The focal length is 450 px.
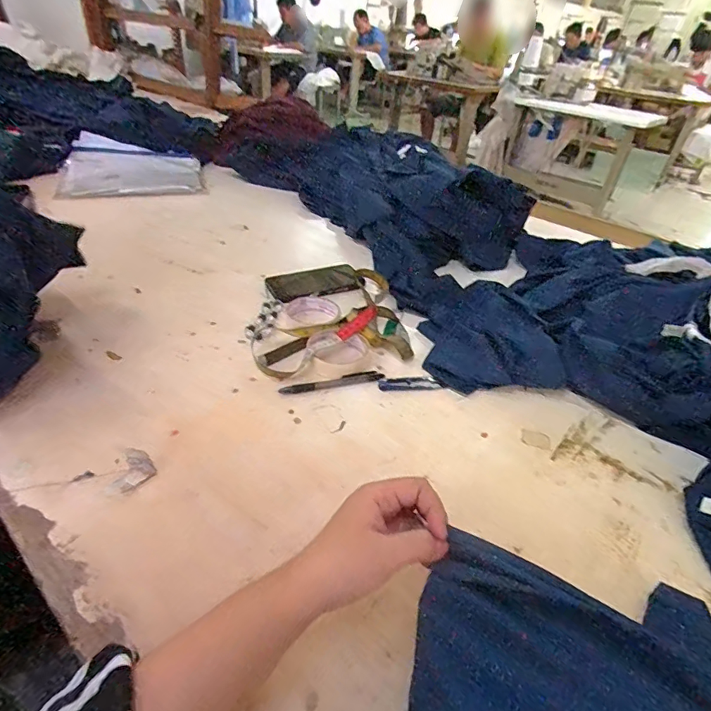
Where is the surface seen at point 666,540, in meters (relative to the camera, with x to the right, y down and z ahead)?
(0.299, 0.178, 0.434)

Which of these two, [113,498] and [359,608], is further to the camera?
[113,498]

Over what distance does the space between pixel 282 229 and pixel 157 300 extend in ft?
1.44

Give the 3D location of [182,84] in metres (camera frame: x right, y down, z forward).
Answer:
(-0.834, -1.307, 2.182)

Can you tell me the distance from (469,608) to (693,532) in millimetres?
284

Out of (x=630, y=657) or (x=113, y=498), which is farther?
(x=113, y=498)

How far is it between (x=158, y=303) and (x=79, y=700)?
0.55 m

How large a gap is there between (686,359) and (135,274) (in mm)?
793

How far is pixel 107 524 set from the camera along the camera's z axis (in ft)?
1.34

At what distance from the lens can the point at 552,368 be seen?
1.942ft

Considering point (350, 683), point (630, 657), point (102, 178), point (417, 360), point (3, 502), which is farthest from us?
point (102, 178)

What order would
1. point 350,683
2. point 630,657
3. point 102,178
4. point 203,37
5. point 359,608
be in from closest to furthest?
point 630,657
point 350,683
point 359,608
point 102,178
point 203,37

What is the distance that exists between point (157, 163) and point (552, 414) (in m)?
1.18

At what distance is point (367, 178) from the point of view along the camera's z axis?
3.383 feet

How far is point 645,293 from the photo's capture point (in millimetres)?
700

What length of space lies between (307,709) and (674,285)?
733mm

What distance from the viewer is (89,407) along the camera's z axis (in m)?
0.51

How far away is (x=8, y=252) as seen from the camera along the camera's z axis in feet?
1.62

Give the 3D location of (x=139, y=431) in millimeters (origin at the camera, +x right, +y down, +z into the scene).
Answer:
(-232, 81, 485)

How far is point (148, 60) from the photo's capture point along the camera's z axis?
2097mm

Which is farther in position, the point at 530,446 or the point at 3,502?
the point at 530,446

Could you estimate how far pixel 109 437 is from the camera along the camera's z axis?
0.48m

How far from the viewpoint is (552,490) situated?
47.6 centimetres
